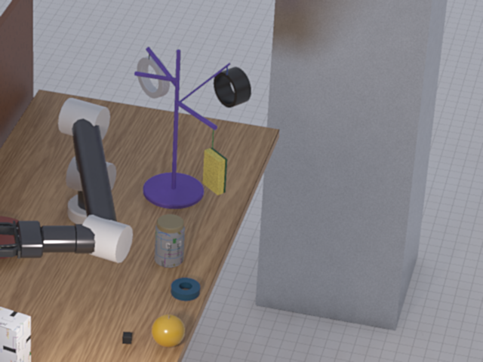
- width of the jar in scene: 7 cm
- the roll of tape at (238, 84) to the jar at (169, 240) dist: 49 cm
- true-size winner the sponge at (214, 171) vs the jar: the jar
